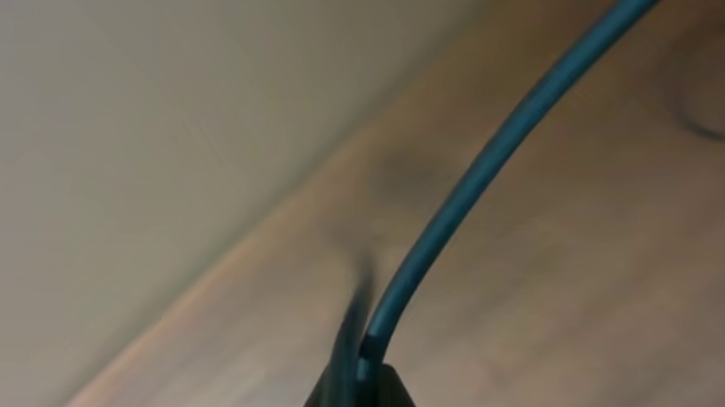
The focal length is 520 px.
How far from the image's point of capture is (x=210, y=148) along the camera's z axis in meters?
0.586

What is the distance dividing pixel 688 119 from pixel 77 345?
73.3cm

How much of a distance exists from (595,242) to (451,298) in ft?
0.443

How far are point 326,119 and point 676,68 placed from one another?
37.0 cm

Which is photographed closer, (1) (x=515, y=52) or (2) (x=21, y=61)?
(2) (x=21, y=61)

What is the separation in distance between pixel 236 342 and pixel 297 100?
0.286m

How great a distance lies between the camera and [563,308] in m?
0.428

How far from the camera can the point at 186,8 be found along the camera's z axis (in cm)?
48.5

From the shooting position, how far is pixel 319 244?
1.953 feet

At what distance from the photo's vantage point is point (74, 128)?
504mm

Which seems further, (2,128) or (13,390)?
(13,390)

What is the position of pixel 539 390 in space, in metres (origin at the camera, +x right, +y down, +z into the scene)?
(0.140, 0.147, 0.409)

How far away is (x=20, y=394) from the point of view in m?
0.673

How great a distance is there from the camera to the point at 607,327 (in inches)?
15.92

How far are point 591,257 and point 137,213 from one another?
0.477 meters

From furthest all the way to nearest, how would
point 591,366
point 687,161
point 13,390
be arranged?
point 13,390
point 687,161
point 591,366

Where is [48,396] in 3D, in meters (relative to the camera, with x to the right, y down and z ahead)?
(-0.423, 0.261, 0.698)

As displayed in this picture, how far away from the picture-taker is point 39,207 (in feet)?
1.756

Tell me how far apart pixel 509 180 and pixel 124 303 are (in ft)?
1.630

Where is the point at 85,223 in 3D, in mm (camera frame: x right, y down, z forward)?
(-305, 22, 571)

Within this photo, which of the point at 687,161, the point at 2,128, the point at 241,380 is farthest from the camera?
the point at 241,380

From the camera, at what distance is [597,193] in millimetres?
457

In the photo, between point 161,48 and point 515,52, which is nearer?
point 161,48
